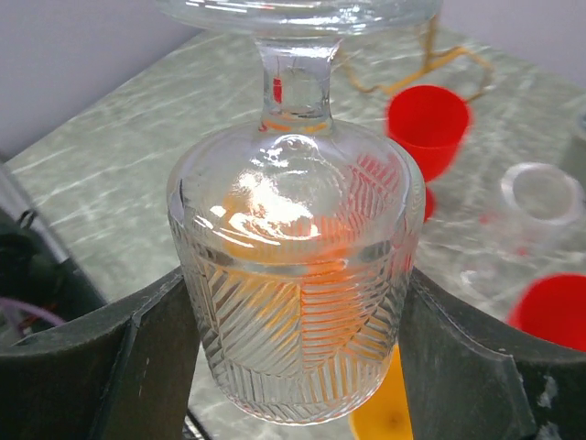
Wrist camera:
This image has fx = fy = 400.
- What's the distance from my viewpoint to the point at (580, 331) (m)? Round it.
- 0.30 meters
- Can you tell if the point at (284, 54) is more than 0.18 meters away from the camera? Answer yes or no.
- no
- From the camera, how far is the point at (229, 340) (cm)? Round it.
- 11 centimeters
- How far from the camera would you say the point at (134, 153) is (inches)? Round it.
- 25 inches
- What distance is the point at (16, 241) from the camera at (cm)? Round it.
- 44 centimeters
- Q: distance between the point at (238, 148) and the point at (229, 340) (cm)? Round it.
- 5 centimeters
